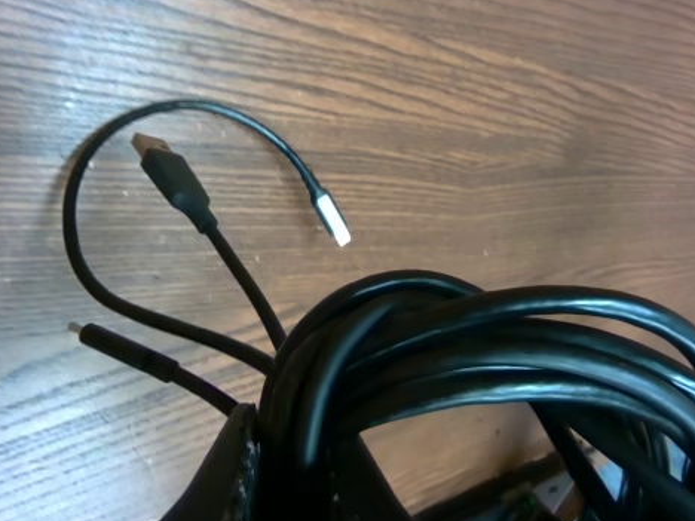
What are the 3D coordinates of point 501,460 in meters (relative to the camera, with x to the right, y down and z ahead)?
(0.146, 0.193, 0.478)

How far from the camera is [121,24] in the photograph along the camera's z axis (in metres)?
0.198

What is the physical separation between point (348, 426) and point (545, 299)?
43mm

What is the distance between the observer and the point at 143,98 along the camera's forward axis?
211 millimetres

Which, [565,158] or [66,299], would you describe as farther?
[565,158]

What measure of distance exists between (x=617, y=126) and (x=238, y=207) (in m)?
0.366

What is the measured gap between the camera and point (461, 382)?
8.7cm

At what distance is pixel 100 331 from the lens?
0.223 m

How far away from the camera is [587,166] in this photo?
1.438 feet

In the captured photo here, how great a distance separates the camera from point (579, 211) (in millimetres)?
449

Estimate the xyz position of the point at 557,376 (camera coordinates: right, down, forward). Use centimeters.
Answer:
(3.7, 2.0, 8.9)

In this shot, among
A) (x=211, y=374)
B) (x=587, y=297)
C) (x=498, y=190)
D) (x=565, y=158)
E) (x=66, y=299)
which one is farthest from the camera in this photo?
(x=565, y=158)

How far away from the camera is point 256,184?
10.02 inches

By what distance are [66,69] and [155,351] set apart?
13.9cm

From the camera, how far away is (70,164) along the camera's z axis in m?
0.199

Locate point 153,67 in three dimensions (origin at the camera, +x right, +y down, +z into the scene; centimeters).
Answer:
(-8.8, -8.7, 21.0)

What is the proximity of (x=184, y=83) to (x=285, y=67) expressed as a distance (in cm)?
5.5

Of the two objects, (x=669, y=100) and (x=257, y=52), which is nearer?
(x=257, y=52)

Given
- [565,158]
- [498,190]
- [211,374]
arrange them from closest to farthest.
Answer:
[211,374] < [498,190] < [565,158]

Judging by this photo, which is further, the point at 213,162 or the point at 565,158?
the point at 565,158

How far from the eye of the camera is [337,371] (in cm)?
8.5
